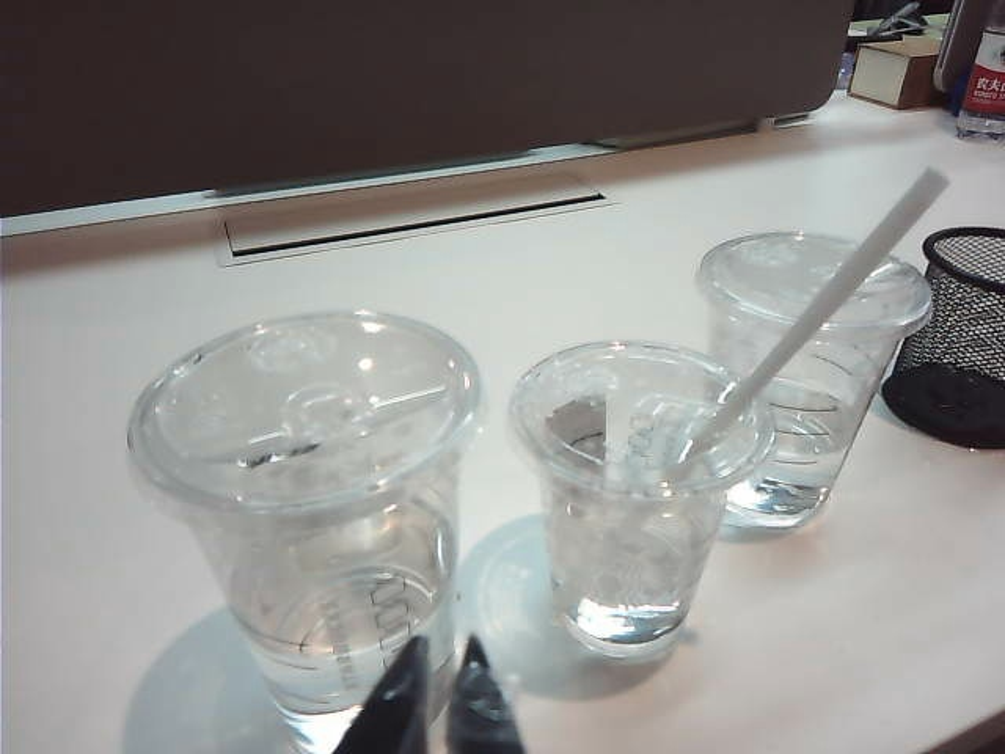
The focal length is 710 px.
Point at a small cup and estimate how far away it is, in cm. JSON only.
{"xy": [605, 415], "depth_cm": 26.2}
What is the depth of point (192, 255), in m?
0.636
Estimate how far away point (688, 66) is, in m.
0.849
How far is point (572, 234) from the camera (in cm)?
66.9
